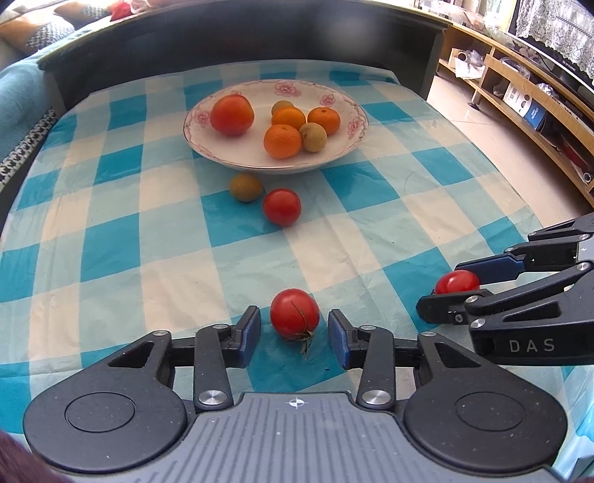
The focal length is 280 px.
Q: From this vantage point, how far off is the flowered plate at (276, 169) in cm?
A: About 19.9 centimetres
Q: Is point (141, 349) or is the dry stem the farther one from the camera?
A: The dry stem
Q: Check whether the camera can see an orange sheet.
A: No
